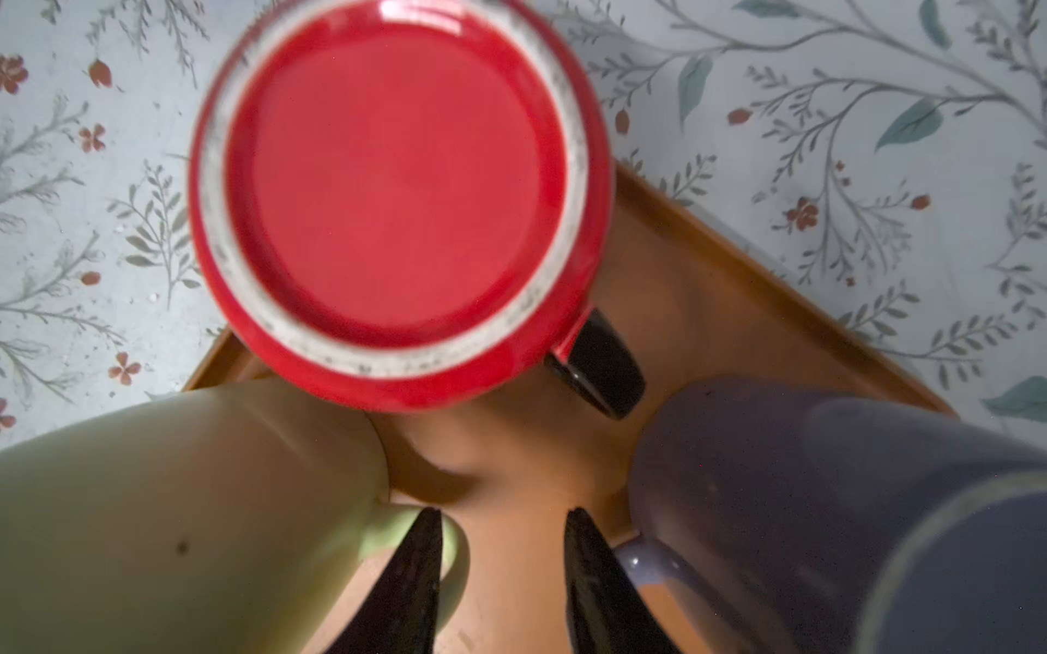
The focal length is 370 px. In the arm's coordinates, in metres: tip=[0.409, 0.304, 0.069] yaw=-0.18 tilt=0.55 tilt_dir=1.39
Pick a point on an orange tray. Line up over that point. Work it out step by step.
Orange tray: at (518, 455)
Spot straight below the gripper: (500, 465)
Gap right in the picture ≈ 0.007 m
Gap up in the picture ≈ 0.004 m
Picture right, in the arm's axes = (cos(yaw), sin(yaw)) = (cos(-0.18), sin(-0.18)) = (0.984, -0.179)
Picture up, in the arm's axes = (-sin(yaw), cos(yaw)) = (0.179, 0.984)
Move = gap right * picture right + gap up * picture up = 0.007 * (0.984, -0.179) + 0.004 * (0.179, 0.984) = (0.008, 0.003) m
Target = tip + move = (0.409, 0.304) + (0.008, 0.003) = (0.417, 0.307) m
Length of the move = sqrt(0.008^2 + 0.003^2) = 0.009 m
Lined up to begin with (within 0.02 m)? 0.009 < 0.02, so yes
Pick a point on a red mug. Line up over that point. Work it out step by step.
Red mug: at (401, 171)
Spot straight below the gripper: (500, 465)
Gap right in the picture ≈ -0.019 m
Gap up in the picture ≈ 0.074 m
Picture right, in the arm's axes = (cos(yaw), sin(yaw)) = (cos(-0.18), sin(-0.18)) = (0.984, -0.179)
Picture up, in the arm's axes = (-sin(yaw), cos(yaw)) = (0.179, 0.984)
Move = gap right * picture right + gap up * picture up = -0.019 * (0.984, -0.179) + 0.074 * (0.179, 0.984) = (-0.005, 0.076) m
Target = tip + move = (0.409, 0.304) + (-0.005, 0.076) = (0.404, 0.380) m
Length of the move = sqrt((-0.005)^2 + 0.076^2) = 0.076 m
Lined up to begin with (within 0.02 m)? 0.076 >= 0.02, so no
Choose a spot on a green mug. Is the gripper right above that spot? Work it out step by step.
Green mug: at (180, 527)
Spot straight below the gripper: (500, 465)
Gap right in the picture ≈ -0.059 m
Gap up in the picture ≈ 0.013 m (measured in the arm's xy plane; from this camera angle, the point appears below the landing spot)
Picture right, in the arm's axes = (cos(yaw), sin(yaw)) = (cos(-0.18), sin(-0.18)) = (0.984, -0.179)
Picture up, in the arm's axes = (-sin(yaw), cos(yaw)) = (0.179, 0.984)
Move = gap right * picture right + gap up * picture up = -0.059 * (0.984, -0.179) + 0.013 * (0.179, 0.984) = (-0.056, 0.023) m
Target = tip + move = (0.409, 0.304) + (-0.056, 0.023) = (0.353, 0.327) m
Length of the move = sqrt((-0.056)^2 + 0.023^2) = 0.061 m
Lined up (within 0.02 m)? 0.061 >= 0.02, so no
